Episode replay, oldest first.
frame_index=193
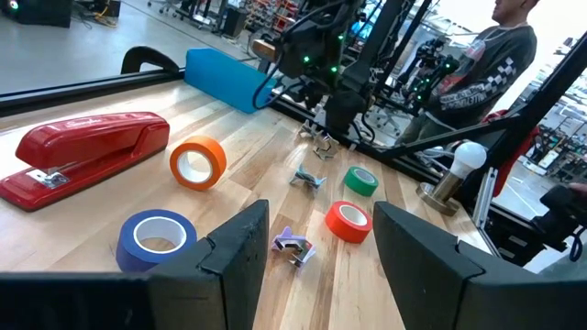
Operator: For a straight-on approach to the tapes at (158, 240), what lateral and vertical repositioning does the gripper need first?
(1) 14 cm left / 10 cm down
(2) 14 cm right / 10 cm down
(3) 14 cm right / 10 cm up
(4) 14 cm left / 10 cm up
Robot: 1
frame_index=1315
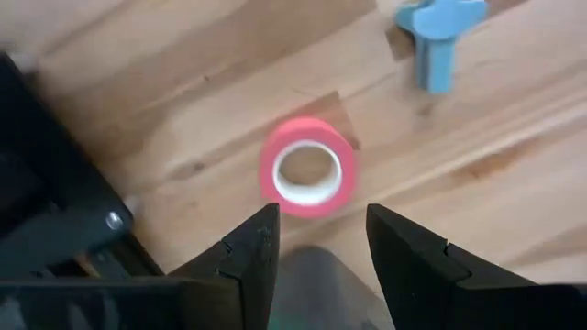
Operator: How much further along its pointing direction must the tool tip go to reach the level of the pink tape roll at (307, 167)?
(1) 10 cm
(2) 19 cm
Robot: 1
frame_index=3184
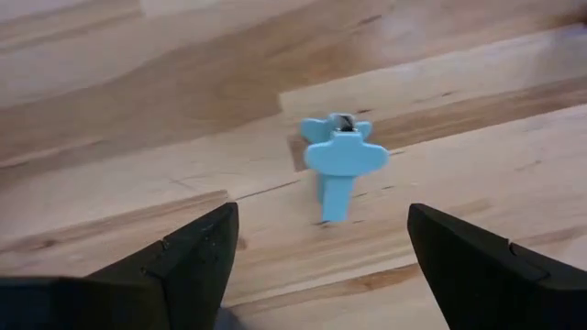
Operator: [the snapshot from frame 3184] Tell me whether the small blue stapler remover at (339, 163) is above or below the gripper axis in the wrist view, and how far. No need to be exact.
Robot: 1 cm up
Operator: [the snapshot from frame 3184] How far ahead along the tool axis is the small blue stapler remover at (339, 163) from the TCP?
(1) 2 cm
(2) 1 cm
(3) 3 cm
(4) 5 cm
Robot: 3
